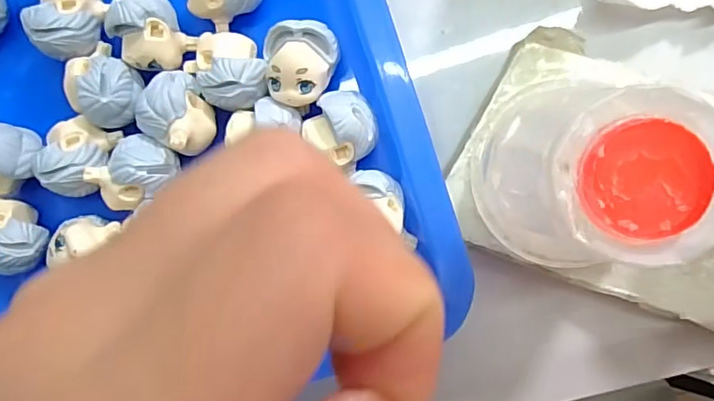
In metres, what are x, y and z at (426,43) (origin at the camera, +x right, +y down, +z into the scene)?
(0.024, -0.055, 0.188)

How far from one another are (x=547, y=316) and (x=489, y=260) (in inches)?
1.07

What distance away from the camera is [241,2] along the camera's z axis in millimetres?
172

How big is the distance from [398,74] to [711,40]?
10.6 centimetres

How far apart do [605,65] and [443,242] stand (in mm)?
78

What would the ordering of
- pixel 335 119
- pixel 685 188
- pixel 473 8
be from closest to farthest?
pixel 685 188, pixel 335 119, pixel 473 8

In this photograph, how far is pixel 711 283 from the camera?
0.175 metres

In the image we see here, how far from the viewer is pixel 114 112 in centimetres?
17.6

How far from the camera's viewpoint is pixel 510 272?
7.45 inches

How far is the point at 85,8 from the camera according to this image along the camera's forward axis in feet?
0.585

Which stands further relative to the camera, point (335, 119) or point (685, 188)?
point (335, 119)

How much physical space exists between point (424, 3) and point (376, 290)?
14.9cm

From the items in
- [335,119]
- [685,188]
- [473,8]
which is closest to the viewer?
[685,188]

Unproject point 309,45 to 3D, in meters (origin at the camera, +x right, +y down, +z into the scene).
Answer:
(-0.015, -0.050, 0.170)

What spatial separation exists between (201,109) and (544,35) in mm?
116

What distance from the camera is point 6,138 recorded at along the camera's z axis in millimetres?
178

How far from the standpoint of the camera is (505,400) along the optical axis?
7.63 inches

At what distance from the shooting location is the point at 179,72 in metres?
0.178

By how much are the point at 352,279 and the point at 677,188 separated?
0.093m

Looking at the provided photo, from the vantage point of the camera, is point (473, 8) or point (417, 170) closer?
point (417, 170)

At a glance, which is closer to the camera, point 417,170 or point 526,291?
point 417,170

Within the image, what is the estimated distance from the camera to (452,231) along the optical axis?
16.5 cm

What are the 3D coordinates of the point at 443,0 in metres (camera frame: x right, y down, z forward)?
(0.030, -0.070, 0.188)
